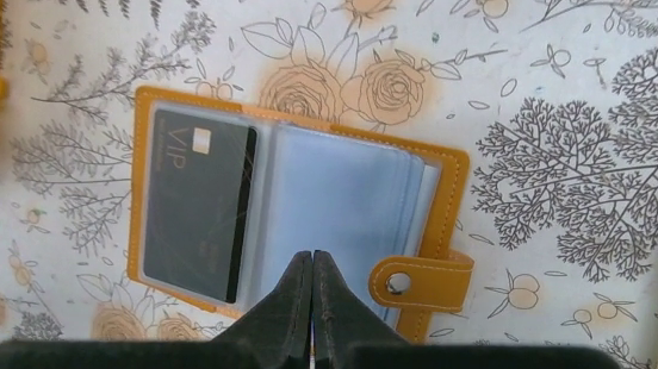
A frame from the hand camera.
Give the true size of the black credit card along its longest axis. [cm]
8.5 cm
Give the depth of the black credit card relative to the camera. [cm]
21.7 cm
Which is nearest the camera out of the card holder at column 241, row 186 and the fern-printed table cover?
The fern-printed table cover
